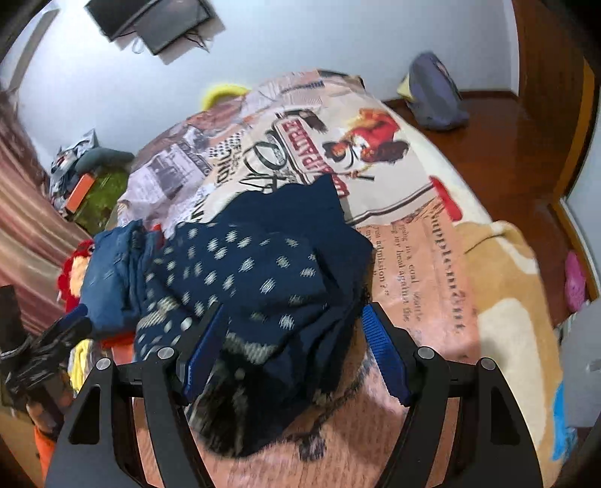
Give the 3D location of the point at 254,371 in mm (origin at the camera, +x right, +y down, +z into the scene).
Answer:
(-35, 98, 156)

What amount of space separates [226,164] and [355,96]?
0.350m

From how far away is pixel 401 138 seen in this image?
372 mm

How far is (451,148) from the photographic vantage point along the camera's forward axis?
37.05 inches

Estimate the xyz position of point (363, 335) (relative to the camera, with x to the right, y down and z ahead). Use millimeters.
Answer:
(64, 93, 217)

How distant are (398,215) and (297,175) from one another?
6.90 inches

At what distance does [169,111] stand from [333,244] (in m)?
1.540

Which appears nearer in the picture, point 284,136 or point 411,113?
point 284,136

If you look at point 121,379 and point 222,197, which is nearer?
point 121,379

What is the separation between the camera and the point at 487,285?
6.71 inches

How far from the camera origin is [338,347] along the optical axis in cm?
17.9

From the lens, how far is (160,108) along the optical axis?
110.7 centimetres

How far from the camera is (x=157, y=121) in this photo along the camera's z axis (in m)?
1.180

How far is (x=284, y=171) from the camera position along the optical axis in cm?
42.3

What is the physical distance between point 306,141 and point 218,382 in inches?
16.88

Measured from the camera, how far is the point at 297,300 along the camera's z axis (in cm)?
16.5

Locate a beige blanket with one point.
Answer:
[507, 300]

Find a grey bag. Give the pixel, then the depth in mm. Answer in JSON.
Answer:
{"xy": [436, 94], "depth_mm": 901}

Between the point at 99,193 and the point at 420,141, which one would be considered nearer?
the point at 420,141
